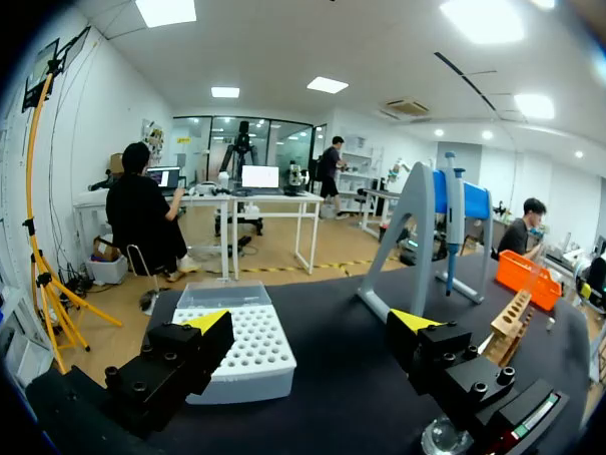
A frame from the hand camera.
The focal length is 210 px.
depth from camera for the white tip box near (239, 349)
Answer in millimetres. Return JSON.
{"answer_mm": 181}
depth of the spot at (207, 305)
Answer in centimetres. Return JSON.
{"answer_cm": 30.5}
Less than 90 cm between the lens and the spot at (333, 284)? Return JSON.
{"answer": true}
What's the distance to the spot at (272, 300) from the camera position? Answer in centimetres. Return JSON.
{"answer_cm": 37.3}
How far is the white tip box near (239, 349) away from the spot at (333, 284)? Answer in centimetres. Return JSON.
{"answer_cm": 30.0}
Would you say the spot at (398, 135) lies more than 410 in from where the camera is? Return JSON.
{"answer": false}
